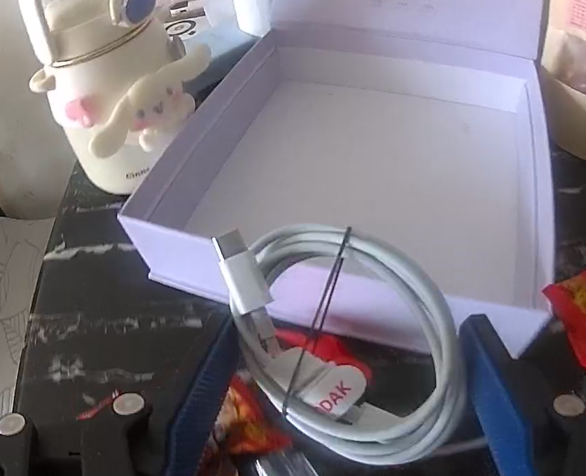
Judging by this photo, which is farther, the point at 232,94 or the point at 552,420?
the point at 232,94

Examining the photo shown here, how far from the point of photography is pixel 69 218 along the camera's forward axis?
31.1 centimetres

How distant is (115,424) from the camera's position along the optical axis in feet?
0.239

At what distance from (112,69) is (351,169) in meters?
0.175

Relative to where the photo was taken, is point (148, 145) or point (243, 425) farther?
point (148, 145)

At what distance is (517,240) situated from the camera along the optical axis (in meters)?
0.241

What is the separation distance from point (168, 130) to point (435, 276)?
0.186m

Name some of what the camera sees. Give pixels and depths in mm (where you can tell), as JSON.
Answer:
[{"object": "dark marble worktop", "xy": [120, 313], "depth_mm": 254}, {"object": "open white box", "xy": [533, 187], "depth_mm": 228}, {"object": "coiled white charging cable", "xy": [358, 348]}]

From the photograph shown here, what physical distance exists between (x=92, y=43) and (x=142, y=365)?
18.7 centimetres

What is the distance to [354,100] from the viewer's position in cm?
34.5

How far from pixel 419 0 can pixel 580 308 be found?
280mm

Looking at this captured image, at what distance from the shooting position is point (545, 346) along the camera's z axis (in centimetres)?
20.3

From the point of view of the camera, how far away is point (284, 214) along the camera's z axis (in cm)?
28.1

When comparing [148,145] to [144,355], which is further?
[148,145]

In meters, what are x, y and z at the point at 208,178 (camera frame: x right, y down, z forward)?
(-0.061, -0.042, 0.300)

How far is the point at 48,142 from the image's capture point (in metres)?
0.683

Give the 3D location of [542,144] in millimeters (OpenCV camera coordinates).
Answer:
(148, -54, 221)

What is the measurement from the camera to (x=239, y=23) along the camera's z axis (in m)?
0.401
